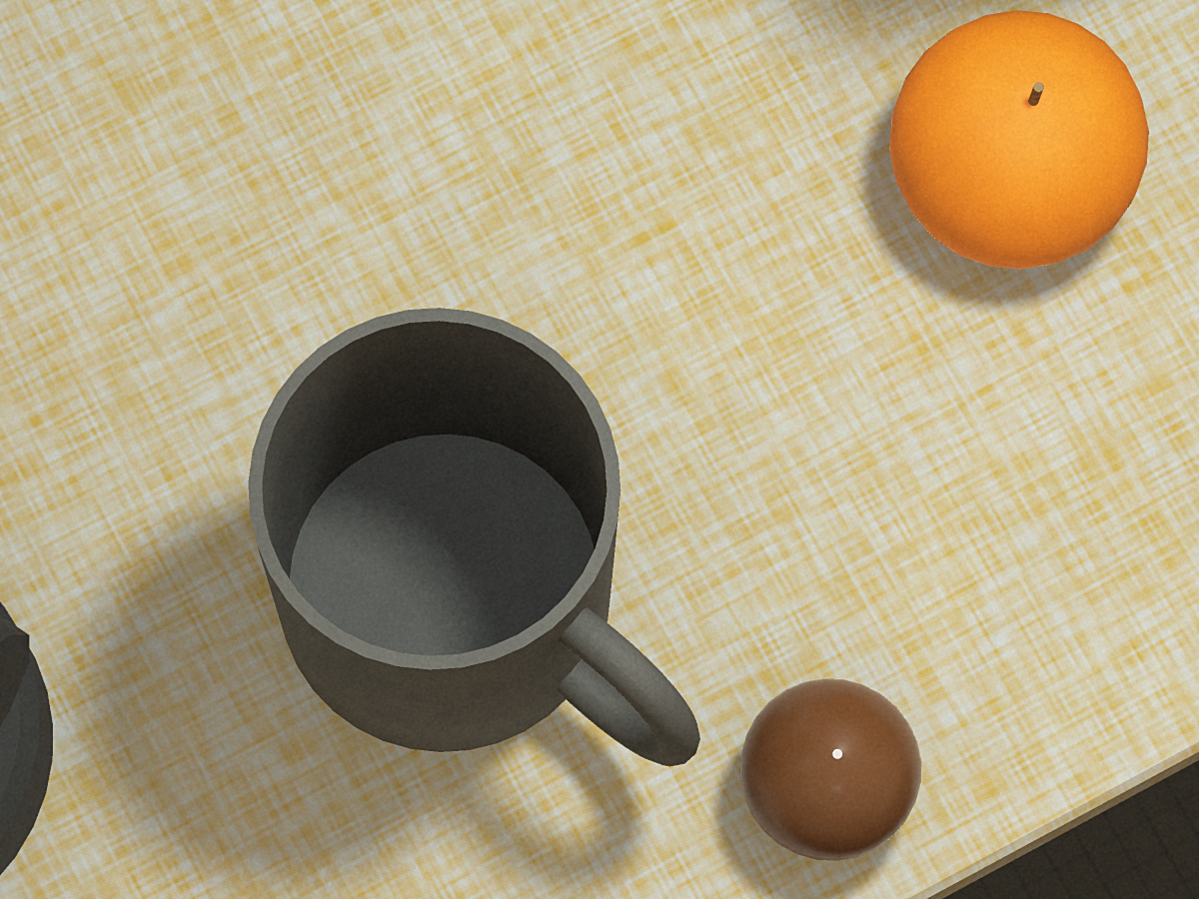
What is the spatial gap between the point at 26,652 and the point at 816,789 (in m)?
0.184

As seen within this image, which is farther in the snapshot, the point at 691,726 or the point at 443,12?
the point at 443,12

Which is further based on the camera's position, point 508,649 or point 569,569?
point 569,569

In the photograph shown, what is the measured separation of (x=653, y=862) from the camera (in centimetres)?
94.2

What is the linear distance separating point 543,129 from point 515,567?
0.114 meters

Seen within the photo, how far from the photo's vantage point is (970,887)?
1664mm

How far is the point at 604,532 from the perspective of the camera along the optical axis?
0.854 m

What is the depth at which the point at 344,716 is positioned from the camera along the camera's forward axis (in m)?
0.945

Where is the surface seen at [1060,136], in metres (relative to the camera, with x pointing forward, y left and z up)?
(0.929, -0.109, 0.074)

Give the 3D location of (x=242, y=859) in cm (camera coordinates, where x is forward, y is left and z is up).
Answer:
(94.0, 8.6, -9.8)

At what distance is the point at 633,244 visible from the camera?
3.215 feet

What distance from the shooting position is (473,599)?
0.953m

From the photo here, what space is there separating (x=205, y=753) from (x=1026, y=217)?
23.5cm

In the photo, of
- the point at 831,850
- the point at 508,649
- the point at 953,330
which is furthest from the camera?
the point at 953,330

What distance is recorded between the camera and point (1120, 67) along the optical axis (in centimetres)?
94.5

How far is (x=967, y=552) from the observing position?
962 mm

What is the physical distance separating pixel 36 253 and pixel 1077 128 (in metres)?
0.259
